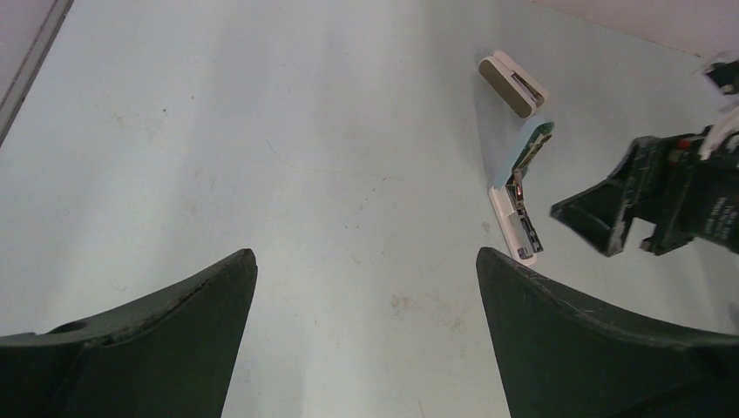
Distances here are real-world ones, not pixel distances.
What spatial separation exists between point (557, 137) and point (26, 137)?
623 mm

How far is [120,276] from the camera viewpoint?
329 millimetres

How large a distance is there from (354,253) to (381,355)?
0.105m

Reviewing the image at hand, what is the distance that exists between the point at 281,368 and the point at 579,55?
0.652 m

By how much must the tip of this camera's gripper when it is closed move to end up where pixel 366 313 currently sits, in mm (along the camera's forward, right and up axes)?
(229, -3, -87)

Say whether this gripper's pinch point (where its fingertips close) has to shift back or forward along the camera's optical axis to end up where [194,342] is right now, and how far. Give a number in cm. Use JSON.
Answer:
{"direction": "back", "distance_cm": 5.4}

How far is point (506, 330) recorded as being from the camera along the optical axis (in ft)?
0.383

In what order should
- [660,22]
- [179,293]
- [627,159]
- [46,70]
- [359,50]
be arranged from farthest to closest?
[660,22] > [359,50] > [46,70] > [627,159] > [179,293]

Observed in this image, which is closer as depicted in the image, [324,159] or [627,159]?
[627,159]

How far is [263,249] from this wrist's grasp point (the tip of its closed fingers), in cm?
24.7

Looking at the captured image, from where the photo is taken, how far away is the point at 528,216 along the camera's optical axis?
1.566ft

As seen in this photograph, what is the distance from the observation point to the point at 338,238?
0.397 meters

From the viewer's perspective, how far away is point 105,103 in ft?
1.233

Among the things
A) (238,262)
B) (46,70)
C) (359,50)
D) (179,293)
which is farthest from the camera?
(359,50)

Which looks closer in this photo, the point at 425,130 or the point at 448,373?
the point at 448,373

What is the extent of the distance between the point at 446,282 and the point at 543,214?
17.3 centimetres

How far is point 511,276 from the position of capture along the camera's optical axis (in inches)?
4.42

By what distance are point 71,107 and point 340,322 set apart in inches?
13.37

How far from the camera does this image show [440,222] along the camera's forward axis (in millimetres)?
438

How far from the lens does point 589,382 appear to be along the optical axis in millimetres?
73

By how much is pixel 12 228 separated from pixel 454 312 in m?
0.418

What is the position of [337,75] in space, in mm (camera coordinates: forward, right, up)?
(467, -43, 169)

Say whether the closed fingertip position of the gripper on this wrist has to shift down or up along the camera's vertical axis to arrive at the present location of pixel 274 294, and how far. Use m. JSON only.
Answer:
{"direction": "down", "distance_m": 0.064}

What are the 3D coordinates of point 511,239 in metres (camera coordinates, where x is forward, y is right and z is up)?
(0.450, 0.167, -0.035)

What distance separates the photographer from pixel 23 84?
0.362m

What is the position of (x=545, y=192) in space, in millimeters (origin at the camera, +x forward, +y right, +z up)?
(499, 232, 24)

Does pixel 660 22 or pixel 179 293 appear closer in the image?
pixel 179 293
